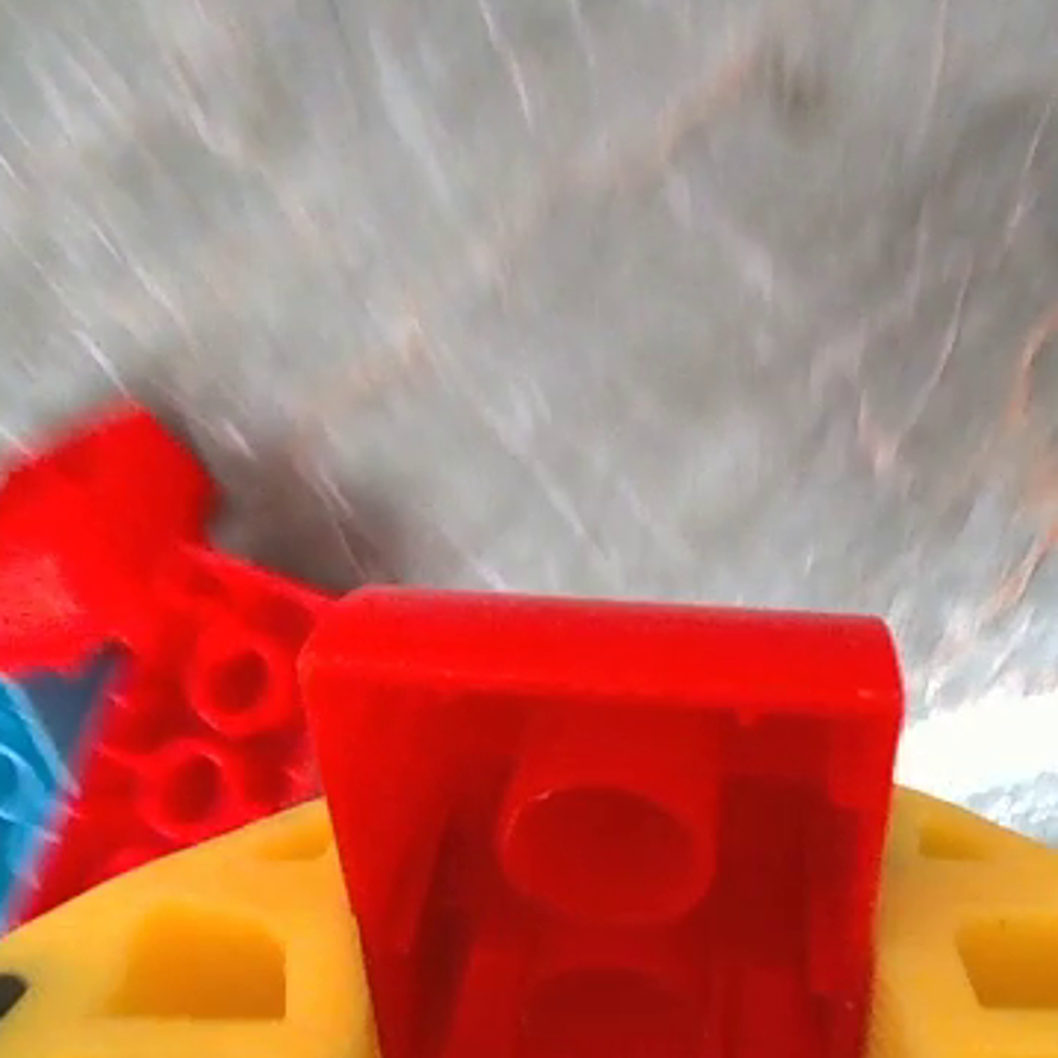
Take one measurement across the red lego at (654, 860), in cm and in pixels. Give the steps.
Real size: about 3.0 cm
Opposite edges: (343, 860), (879, 860)
Apparent size = 879 - 343 = 536 px
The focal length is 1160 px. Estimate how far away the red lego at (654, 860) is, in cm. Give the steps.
Distance from the camera = focal length * real size / apparent size = 1160 * 3.0 / 536 = 6.5 cm
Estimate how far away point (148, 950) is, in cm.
6.5
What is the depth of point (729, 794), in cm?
6.4
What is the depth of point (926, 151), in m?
0.15
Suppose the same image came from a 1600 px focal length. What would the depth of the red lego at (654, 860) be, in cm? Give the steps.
Distance from the camera = focal length * real size / apparent size = 1600 * 3.0 / 536 = 9.0 cm
